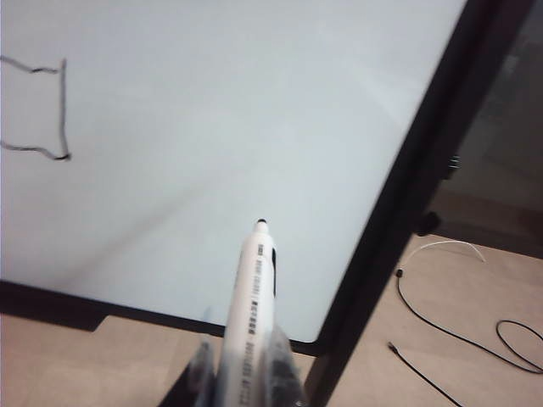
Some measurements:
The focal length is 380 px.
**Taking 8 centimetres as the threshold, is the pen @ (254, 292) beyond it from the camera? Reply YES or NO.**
YES.

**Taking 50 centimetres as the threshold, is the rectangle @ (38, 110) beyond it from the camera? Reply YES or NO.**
NO.

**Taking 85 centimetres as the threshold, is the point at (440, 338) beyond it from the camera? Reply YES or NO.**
YES.

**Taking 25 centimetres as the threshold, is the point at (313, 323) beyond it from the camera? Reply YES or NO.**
YES.

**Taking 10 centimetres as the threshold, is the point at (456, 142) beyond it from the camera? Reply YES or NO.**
YES.

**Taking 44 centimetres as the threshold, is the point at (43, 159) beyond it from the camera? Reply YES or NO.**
NO.

